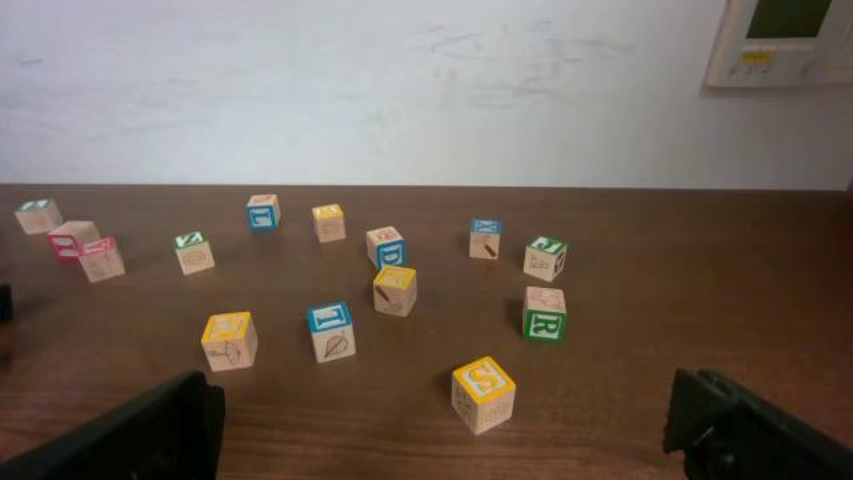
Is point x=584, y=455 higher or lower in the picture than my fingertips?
Lower.
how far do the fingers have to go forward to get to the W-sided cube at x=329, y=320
~194 mm.
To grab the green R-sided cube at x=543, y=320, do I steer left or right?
Right.
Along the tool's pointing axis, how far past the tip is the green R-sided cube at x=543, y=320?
~209 mm.
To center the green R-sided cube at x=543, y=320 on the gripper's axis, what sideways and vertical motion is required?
Right 92 mm; down 127 mm.
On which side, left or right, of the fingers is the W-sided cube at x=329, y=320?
Left.
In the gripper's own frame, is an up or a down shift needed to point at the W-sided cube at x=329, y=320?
Down.
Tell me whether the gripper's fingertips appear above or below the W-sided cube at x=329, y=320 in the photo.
Below.
